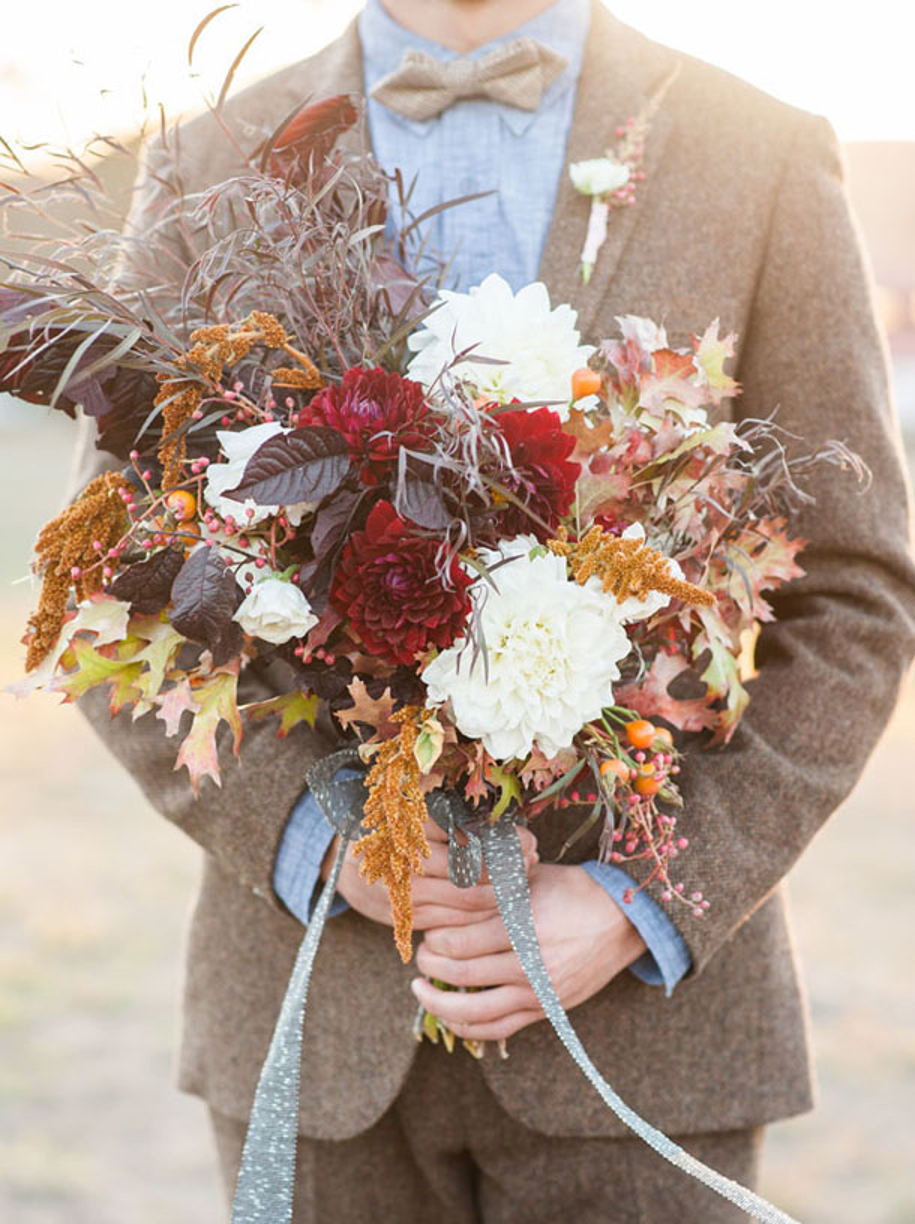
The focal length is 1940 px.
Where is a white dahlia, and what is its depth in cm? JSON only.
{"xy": [531, 656], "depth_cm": 98.5}
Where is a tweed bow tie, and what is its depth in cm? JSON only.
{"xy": [471, 80], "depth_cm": 128.4}
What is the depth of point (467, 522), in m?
0.975
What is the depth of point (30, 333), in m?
0.983
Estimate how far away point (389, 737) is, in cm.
102.7
